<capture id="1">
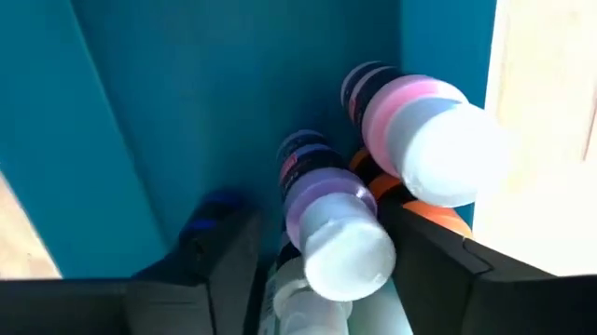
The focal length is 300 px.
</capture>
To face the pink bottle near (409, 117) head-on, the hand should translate 0.8 in to the right and 1.5 in up.
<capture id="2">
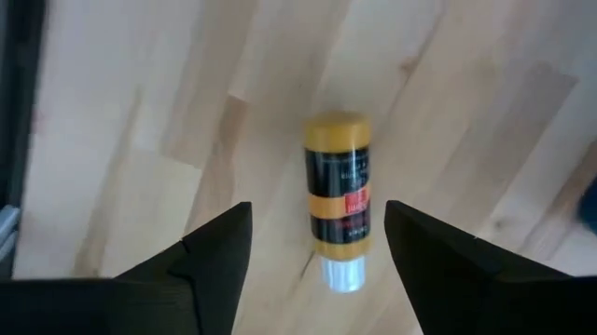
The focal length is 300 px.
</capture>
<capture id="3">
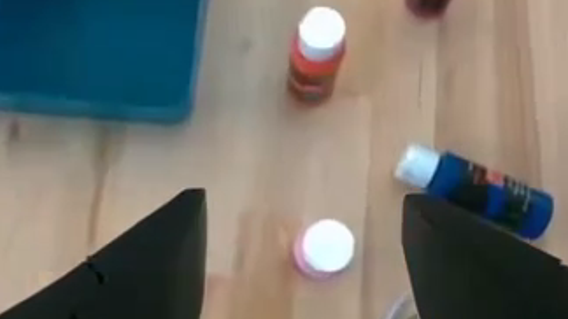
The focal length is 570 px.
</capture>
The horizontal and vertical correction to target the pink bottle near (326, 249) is 1.1 in to the right and 4.3 in down.
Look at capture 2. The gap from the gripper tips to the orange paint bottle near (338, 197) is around 1.7 in.
